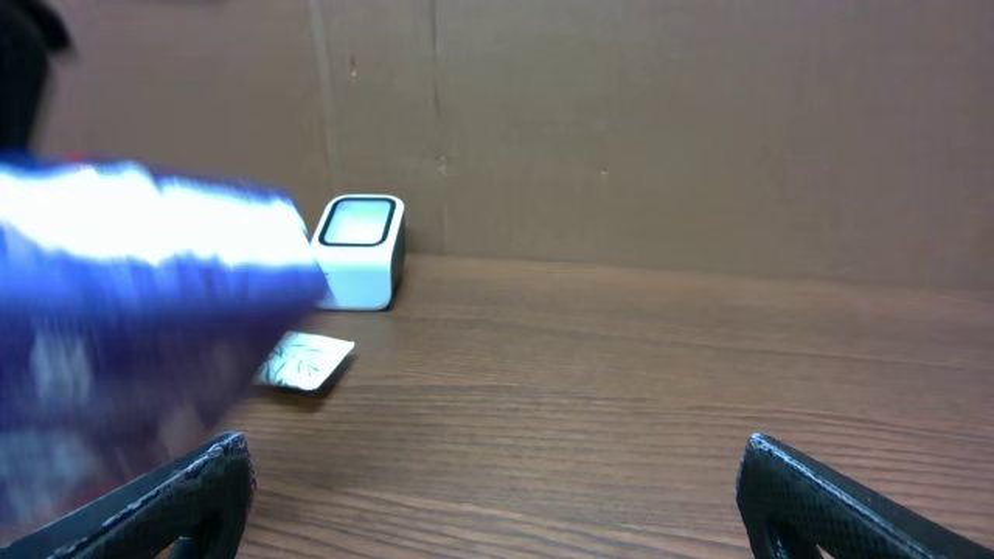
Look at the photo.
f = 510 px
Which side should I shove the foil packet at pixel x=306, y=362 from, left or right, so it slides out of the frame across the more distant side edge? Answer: left
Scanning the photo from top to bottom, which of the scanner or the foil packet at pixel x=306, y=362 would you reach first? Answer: the scanner
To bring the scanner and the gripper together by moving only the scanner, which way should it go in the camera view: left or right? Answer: right
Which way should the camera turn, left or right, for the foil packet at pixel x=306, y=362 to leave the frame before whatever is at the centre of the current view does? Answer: right
